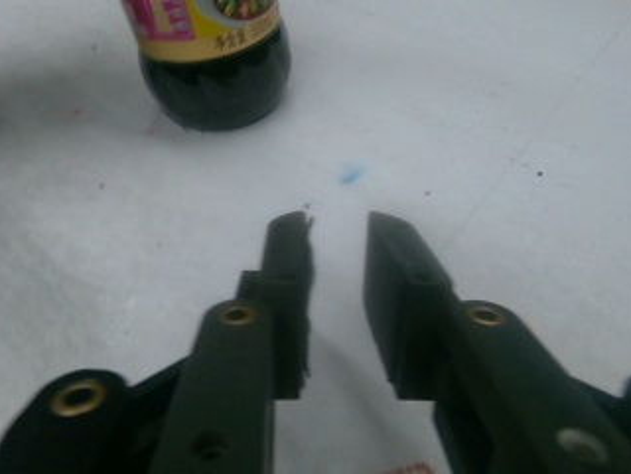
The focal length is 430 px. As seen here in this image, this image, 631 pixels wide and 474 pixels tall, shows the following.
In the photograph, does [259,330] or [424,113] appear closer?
[259,330]

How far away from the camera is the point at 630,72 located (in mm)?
209

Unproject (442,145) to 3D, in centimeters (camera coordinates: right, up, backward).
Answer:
(5.3, 3.8, -17.9)

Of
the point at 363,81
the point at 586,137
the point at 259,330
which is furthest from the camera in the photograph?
the point at 363,81

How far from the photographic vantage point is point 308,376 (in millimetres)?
121

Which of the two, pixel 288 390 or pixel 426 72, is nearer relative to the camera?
pixel 288 390

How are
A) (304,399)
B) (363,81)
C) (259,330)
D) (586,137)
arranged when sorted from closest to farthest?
(259,330)
(304,399)
(586,137)
(363,81)

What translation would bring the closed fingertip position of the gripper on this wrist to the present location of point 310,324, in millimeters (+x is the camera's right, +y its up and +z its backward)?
(-7, -20, -18)

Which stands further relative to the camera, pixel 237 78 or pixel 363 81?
pixel 363 81

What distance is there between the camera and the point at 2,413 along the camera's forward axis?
0.117 m

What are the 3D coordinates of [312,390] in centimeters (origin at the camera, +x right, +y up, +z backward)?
(-0.1, -4.2, -11.9)

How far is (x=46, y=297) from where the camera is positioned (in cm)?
14.0

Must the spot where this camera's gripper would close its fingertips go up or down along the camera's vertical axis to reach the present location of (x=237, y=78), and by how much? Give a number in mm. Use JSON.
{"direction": "up", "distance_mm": 70}

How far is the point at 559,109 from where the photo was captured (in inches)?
7.58

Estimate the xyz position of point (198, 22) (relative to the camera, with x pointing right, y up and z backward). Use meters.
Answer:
(-0.042, 0.077, -0.152)

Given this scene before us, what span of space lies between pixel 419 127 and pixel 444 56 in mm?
62

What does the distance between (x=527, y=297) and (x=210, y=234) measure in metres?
0.108

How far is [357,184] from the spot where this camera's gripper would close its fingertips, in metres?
0.062

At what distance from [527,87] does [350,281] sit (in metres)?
0.137

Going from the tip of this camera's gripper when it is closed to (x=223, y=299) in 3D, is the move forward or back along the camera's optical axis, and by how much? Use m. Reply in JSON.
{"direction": "forward", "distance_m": 0.025}

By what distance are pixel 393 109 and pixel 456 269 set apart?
8.8 cm

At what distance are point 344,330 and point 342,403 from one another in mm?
22

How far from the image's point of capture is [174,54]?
0.526 feet

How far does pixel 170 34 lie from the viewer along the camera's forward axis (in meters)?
0.154

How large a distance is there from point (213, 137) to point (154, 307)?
8.5 centimetres

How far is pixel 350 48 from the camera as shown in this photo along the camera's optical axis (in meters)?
0.231

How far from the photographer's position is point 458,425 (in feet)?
0.222
